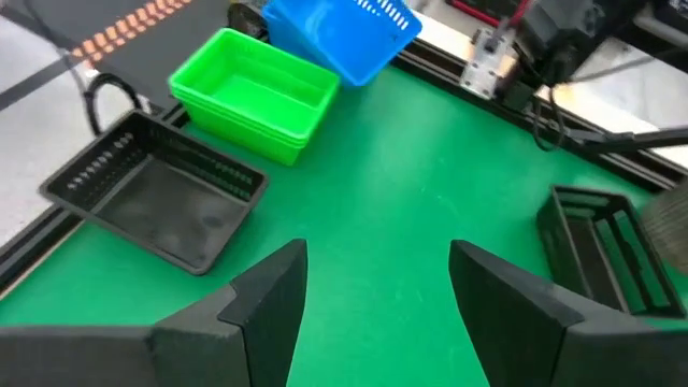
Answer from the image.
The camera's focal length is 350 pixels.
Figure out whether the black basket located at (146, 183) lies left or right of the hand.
left

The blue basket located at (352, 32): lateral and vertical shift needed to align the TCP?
5 millimetres left / 102 millimetres up

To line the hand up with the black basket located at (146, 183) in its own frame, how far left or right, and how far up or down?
219 millimetres left / 54 millimetres down

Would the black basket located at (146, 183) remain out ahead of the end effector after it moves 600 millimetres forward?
nope

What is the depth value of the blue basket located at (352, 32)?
around 450 millimetres

